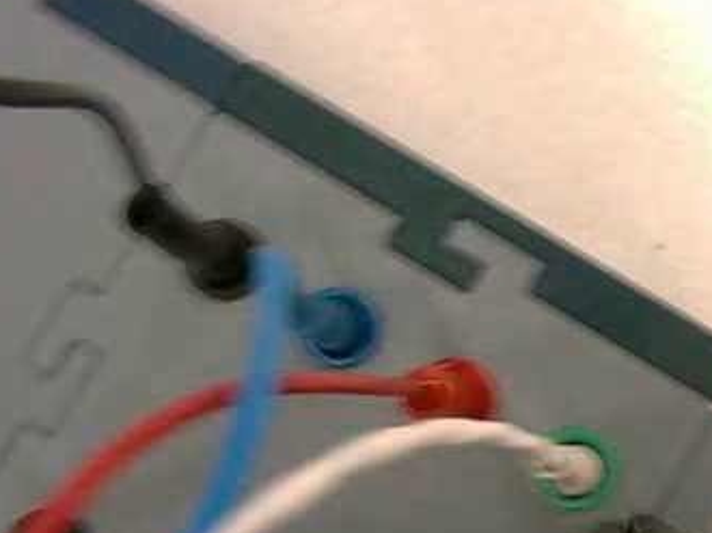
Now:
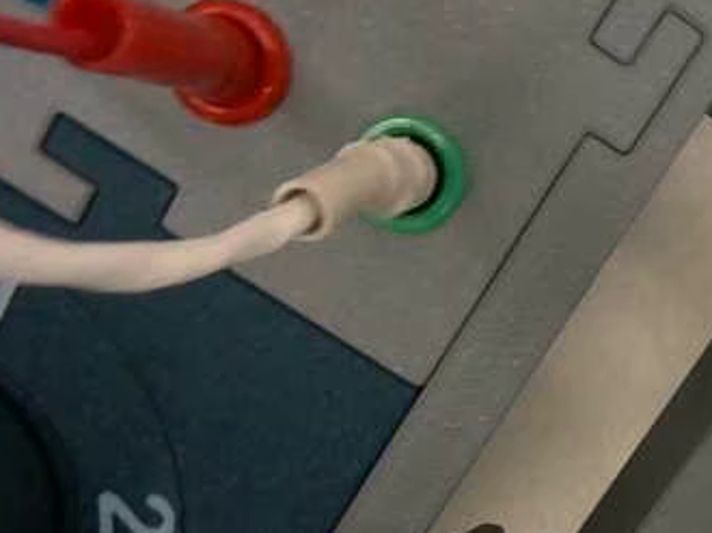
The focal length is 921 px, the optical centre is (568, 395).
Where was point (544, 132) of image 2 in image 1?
out of view
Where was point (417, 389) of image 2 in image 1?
out of view
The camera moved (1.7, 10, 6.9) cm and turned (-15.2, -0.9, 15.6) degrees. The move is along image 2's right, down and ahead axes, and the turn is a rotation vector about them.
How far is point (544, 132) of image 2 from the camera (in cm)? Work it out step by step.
In image 1: out of view, so can't triangulate
Estimated depth ≈ 10.2 cm
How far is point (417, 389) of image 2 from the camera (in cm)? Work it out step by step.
In image 1: out of view, so can't triangulate
Estimated depth ≈ 11.0 cm
